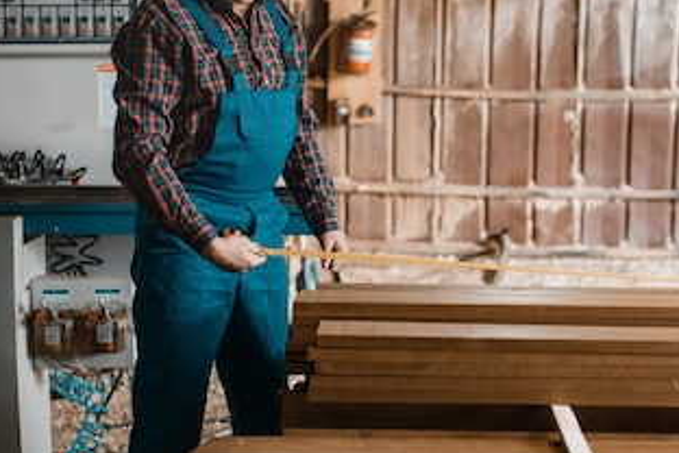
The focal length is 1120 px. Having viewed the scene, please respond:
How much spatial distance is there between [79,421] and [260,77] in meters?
2.13

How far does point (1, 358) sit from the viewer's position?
11.0 ft

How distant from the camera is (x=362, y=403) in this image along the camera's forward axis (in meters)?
1.97

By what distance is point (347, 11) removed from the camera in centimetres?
629

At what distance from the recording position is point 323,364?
6.38ft

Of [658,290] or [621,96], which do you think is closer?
[658,290]

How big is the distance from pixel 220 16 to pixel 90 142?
1.87m

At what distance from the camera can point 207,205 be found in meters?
2.59

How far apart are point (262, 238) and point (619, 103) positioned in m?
4.20

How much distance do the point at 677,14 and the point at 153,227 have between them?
4.54m

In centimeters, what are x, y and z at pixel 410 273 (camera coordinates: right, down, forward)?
(42, 28, 663)

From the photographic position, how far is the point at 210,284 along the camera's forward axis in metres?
2.59

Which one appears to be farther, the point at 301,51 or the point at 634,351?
the point at 301,51

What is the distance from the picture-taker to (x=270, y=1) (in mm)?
2742

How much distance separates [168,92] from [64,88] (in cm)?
192

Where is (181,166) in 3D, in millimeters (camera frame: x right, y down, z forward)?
(-356, -135, 2579)

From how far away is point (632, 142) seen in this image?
643 cm

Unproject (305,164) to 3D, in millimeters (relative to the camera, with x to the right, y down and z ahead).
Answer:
(-85, -159, 2888)

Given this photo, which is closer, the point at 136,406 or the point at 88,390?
the point at 136,406

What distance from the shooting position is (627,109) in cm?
640

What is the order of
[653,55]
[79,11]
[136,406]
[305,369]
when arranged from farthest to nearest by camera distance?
[653,55], [79,11], [136,406], [305,369]

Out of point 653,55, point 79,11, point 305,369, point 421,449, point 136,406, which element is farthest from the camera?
point 653,55

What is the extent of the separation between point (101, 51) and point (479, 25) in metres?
2.74
